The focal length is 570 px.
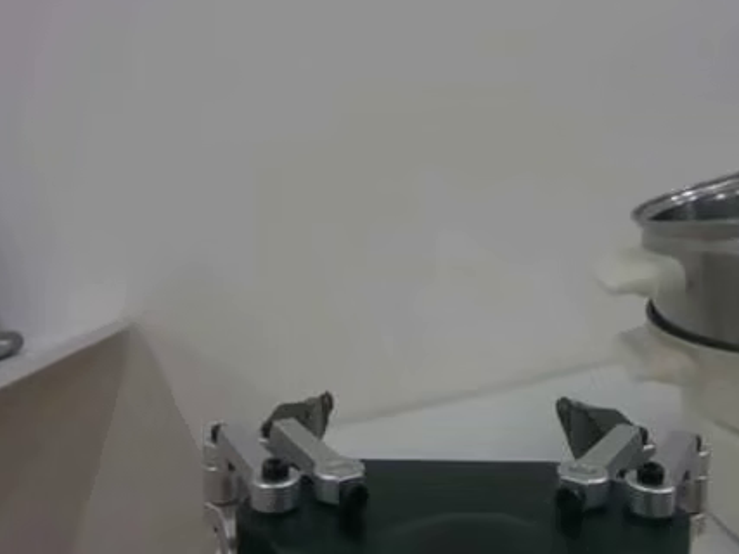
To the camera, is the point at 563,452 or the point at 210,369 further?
the point at 210,369

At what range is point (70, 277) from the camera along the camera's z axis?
0.74 metres

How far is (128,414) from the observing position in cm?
76.3

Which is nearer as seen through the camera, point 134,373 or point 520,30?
point 520,30

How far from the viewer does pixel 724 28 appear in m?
0.58

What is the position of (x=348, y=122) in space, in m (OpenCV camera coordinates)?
(-0.022, -0.177, 0.659)

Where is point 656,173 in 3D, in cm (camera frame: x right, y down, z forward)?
(32.8, -11.7, 62.1)

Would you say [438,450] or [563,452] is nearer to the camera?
[563,452]

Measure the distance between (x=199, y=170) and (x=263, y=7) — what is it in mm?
199

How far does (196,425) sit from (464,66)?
1.801 feet

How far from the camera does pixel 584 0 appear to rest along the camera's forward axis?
601mm

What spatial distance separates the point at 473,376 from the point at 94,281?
1.582ft

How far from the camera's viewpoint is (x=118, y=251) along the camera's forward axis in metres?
0.73

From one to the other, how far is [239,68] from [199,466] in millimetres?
499

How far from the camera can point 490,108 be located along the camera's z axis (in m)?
0.63

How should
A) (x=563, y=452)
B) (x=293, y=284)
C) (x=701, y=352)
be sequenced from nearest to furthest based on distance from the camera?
1. (x=701, y=352)
2. (x=563, y=452)
3. (x=293, y=284)

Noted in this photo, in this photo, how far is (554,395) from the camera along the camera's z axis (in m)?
0.63

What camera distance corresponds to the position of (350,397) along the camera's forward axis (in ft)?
2.35

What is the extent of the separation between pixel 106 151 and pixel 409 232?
0.37 metres

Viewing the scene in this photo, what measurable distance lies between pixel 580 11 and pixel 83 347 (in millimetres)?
663

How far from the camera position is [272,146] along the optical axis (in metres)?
0.68

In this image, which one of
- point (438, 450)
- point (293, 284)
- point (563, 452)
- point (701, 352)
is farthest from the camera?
point (293, 284)

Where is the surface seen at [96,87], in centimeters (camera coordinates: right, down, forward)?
(-31.8, -22.2, 69.6)
